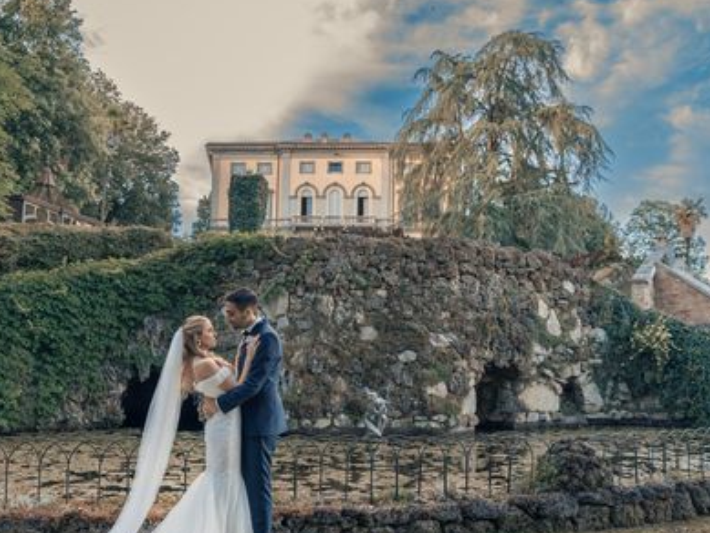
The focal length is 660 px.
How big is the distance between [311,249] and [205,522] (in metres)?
9.85

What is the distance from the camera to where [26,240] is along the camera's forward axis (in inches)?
629

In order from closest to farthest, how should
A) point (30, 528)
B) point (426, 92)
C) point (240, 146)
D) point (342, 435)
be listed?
1. point (30, 528)
2. point (342, 435)
3. point (426, 92)
4. point (240, 146)

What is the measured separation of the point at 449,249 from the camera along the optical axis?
15.1 meters

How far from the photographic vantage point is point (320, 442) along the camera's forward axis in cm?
1170

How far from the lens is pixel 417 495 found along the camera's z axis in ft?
21.5

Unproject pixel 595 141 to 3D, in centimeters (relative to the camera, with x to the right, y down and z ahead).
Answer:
(829, -430, 2375)

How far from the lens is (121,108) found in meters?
39.8

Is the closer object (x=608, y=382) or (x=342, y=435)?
(x=342, y=435)

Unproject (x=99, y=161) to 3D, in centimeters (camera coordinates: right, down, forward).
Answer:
(-1204, -493, 3065)

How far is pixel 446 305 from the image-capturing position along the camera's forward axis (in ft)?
48.3

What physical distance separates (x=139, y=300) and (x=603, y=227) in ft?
58.2

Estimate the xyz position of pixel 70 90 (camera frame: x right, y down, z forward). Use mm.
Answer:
(-12050, -7431, 27576)

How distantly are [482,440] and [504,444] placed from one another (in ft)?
2.27

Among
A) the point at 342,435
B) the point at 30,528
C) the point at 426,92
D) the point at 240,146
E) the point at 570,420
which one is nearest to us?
the point at 30,528

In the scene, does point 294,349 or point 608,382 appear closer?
point 294,349

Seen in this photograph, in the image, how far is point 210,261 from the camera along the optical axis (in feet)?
47.9

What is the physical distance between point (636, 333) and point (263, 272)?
9378mm

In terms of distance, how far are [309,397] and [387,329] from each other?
223 cm

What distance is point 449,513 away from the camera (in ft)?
19.5

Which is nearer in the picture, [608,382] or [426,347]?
[426,347]

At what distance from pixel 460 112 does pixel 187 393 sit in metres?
21.0

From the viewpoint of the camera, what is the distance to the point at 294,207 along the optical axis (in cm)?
5484
